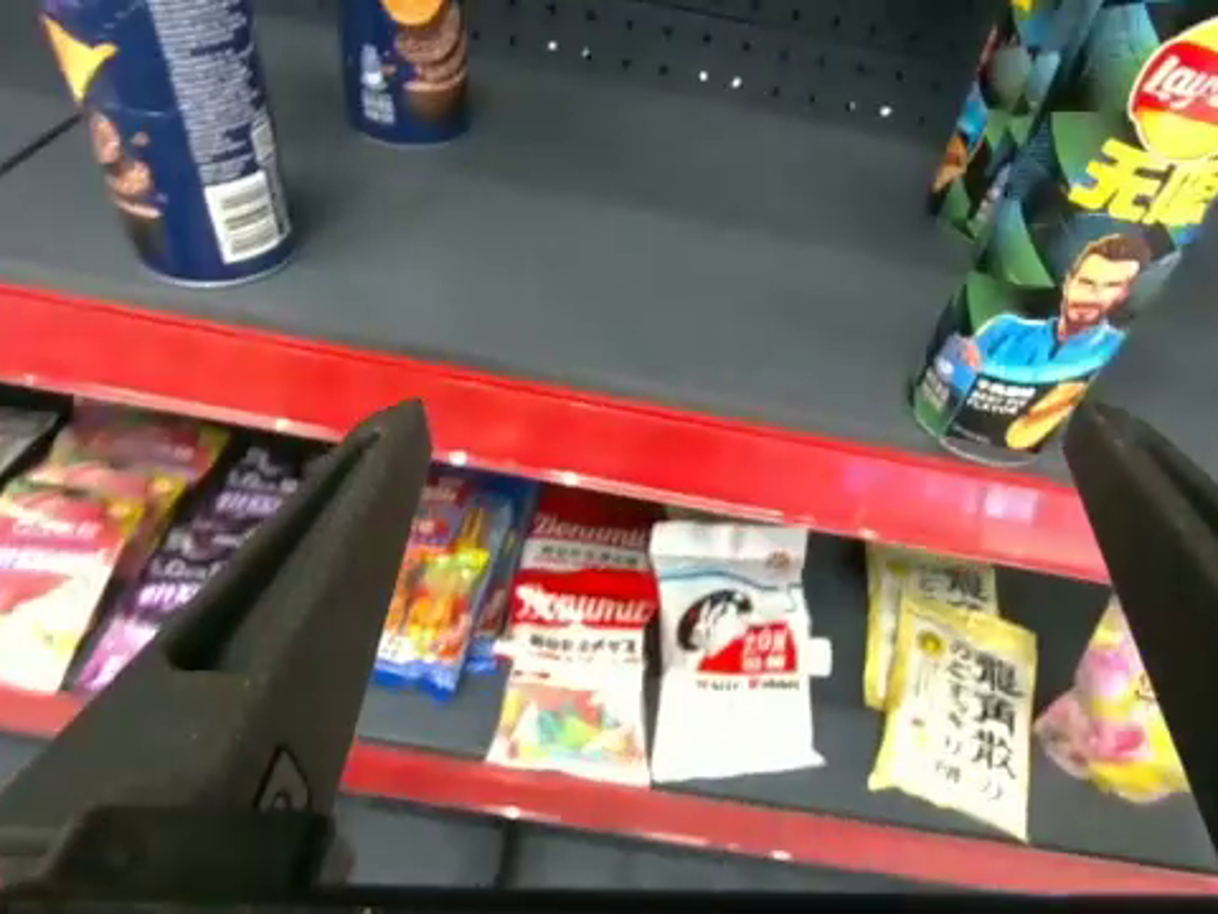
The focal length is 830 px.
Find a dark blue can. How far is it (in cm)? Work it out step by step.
Pixel: (404, 36)
Edge pixels: (343, 73), (465, 69)
Size in pixels = sqrt((465 - 343)^2 + (73 - 69)^2) = 122 px
True size ≈ 6.1 cm
Depth = focal length * true size / size in pixels = 830 * 6.1 / 122 = 41.5 cm
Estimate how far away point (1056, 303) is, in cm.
28.7
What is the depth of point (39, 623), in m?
0.662
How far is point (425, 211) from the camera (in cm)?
41.0
